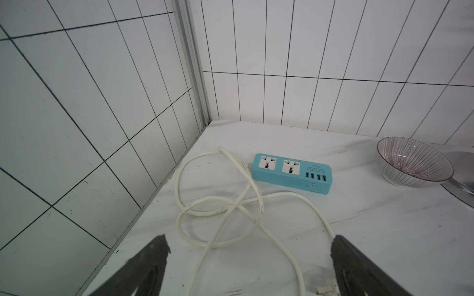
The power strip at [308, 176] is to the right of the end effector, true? Yes.
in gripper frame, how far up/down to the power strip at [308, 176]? Down: 10.0 cm.
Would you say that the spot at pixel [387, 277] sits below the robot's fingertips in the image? Yes.
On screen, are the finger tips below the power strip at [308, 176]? Yes.
